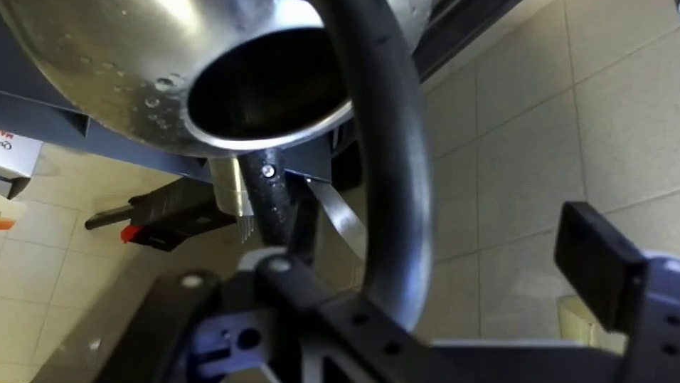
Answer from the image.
which is nearer, the handle at 390,147 or point 633,66 -> the handle at 390,147
What distance is there between the handle at 390,147 and point 58,138, in cm? Roughly is fine. -> 38 centimeters
How distant is point 64,163 from point 251,355, in cm? Roughly is fine. -> 87 centimeters
depth of point 438,181
(Unit: cm) Roughly is fine. -> 53 centimeters
Assess if point 251,355 is at a larger distance from the camera than point 64,163. Return a boolean. -> false
Give an estimate of the distance between point 465,312 and point 633,66. (Unit: cm) Roughly is fine. -> 23 centimeters
Given point 58,138 and point 636,47, return the one farther from the camera. -> point 58,138
So is point 465,312 further from the camera than 60 centimeters, would you say? Return a boolean. -> false
